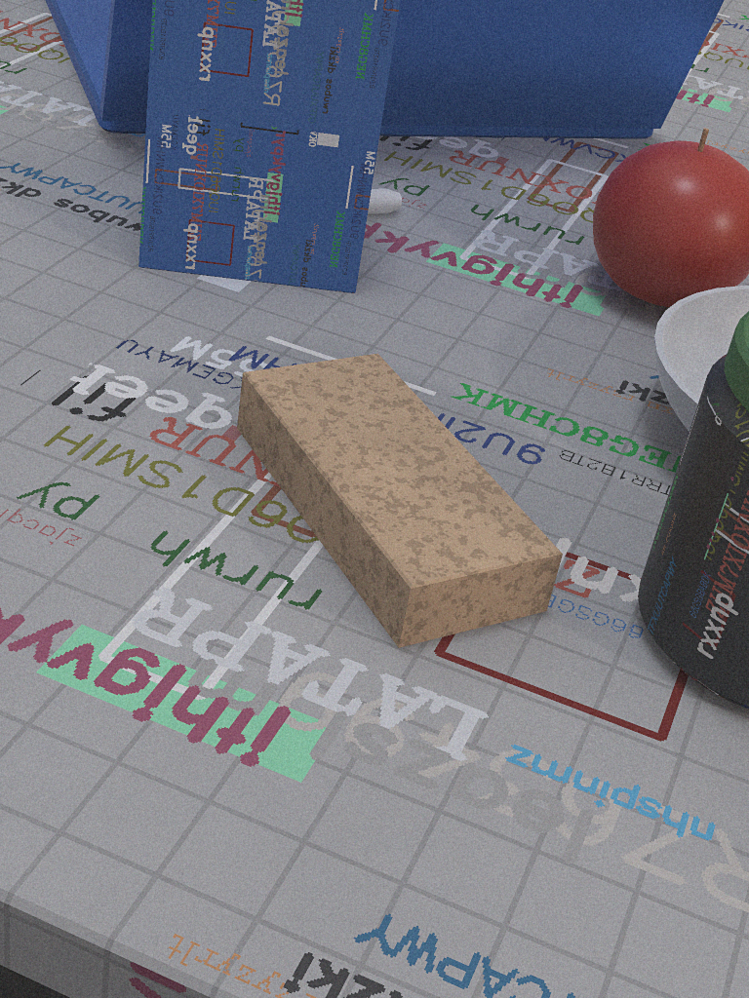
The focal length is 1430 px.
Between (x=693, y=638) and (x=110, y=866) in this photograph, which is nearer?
(x=110, y=866)

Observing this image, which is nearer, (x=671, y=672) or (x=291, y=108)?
(x=671, y=672)

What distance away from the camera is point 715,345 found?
1.998ft

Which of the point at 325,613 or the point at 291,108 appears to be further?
the point at 291,108

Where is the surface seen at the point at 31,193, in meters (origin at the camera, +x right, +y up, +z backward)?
(-0.162, 0.144, -0.676)

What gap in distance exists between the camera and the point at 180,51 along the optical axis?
0.575 m

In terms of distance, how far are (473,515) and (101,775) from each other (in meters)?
0.151

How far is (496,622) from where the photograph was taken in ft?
1.531

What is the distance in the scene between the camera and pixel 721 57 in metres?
1.007

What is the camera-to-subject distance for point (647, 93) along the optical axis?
822 millimetres

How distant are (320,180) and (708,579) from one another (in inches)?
10.50

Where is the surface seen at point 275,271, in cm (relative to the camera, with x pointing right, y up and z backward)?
(-4.4, 10.1, -63.3)

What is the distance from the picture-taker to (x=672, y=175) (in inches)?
24.79

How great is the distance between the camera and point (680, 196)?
24.64 inches

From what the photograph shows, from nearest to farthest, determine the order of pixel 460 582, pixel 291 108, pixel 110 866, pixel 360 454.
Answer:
pixel 110 866 → pixel 460 582 → pixel 360 454 → pixel 291 108

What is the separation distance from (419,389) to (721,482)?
0.185m

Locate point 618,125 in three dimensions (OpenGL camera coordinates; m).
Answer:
(0.143, 0.219, -0.838)

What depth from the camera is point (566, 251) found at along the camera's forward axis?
0.709 m

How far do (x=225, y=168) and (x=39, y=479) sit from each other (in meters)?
0.179

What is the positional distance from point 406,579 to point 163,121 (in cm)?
25.6

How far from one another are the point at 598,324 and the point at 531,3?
20.5cm

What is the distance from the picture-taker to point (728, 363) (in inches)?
16.77

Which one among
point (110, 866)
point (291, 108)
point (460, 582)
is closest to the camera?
point (110, 866)
